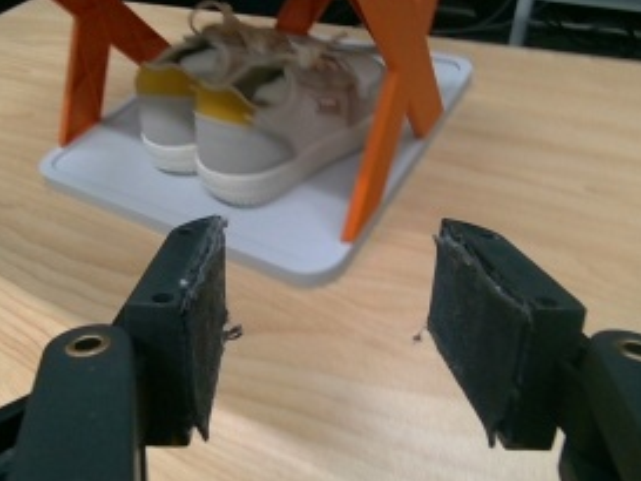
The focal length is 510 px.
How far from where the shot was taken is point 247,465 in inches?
8.13

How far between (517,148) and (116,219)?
0.266 meters

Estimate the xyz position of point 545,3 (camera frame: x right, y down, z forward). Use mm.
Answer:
(772, -818, 1803)

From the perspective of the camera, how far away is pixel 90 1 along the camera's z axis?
0.347 meters

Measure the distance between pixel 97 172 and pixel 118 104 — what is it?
0.283 feet

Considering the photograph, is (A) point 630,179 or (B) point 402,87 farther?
(A) point 630,179

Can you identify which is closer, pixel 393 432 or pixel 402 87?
pixel 393 432

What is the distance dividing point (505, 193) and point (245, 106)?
0.536 ft

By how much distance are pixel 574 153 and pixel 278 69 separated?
7.76 inches

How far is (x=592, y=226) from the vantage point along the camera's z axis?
29.2 centimetres

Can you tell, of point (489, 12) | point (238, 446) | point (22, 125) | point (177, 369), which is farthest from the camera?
point (489, 12)

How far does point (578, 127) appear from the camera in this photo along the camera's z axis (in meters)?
0.358

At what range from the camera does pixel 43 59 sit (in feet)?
1.636

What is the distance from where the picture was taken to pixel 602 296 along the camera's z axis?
0.257 meters

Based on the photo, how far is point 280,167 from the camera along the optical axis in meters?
0.292

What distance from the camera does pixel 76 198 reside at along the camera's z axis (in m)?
0.336

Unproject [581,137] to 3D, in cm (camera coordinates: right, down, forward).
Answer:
(17.2, -6.9, 35.0)

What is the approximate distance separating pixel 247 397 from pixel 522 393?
0.172 metres

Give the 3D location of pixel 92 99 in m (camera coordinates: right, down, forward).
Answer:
(-0.173, -0.107, 0.374)

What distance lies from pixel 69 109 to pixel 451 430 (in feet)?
1.073

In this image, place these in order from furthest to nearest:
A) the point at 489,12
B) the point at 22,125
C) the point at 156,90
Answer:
1. the point at 489,12
2. the point at 22,125
3. the point at 156,90

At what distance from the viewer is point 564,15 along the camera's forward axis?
5.968 ft

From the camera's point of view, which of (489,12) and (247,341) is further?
(489,12)
